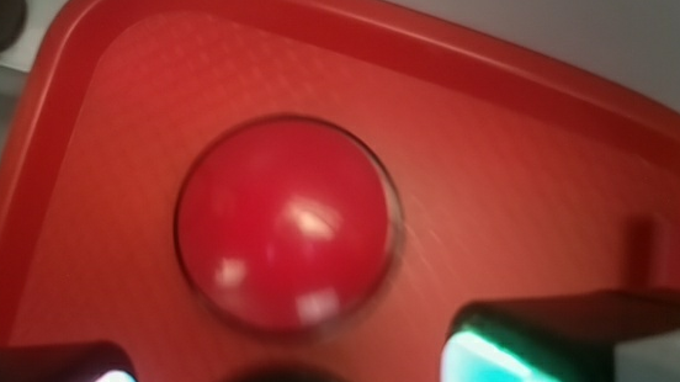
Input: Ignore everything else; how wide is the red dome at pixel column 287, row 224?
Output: 3.0 inches.
